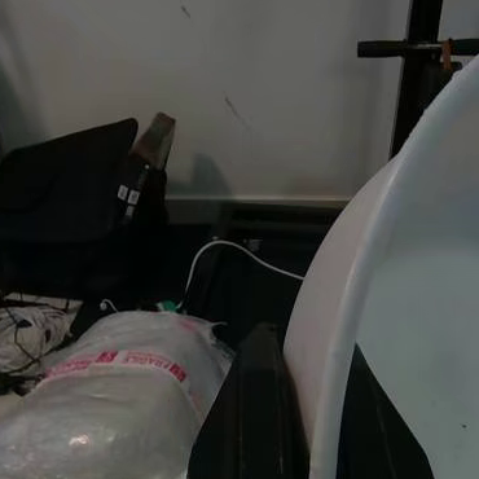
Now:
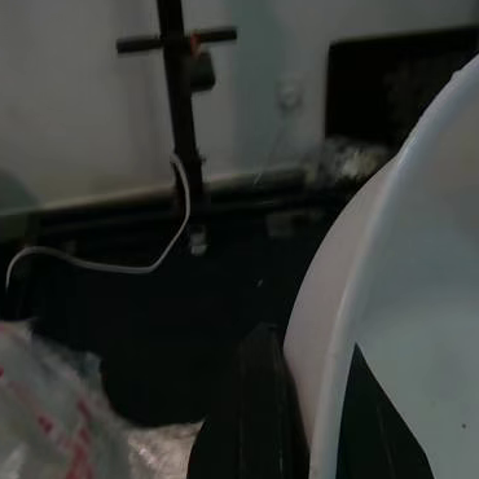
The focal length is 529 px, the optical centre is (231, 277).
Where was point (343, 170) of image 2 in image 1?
out of view
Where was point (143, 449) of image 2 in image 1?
out of view
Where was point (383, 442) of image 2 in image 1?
on the gripper
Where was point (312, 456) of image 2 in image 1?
on the gripper
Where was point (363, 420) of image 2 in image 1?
on the gripper
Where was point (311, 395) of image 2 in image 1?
on the gripper
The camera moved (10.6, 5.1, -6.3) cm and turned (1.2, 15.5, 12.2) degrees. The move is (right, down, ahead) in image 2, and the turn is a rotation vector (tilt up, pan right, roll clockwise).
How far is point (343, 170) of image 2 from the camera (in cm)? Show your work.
Same point in image 1: out of view, so can't triangulate
Depth by eye: about 130.7 cm
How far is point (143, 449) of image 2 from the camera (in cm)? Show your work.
Same point in image 1: out of view, so can't triangulate
Depth by eye: about 87.4 cm
